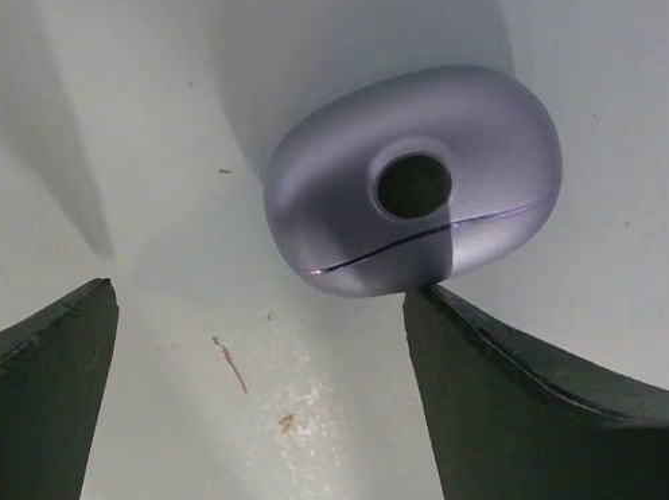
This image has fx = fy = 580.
(1) Give the horizontal offset in the image from the fingertips to the grey-purple oval charging case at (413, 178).
[A] 30 millimetres to the left
[B] 30 millimetres to the right
Solution: B
(2) What's the camera depth reading for the grey-purple oval charging case?
[A] 113 millimetres
[B] 415 millimetres
[C] 217 millimetres
Solution: A
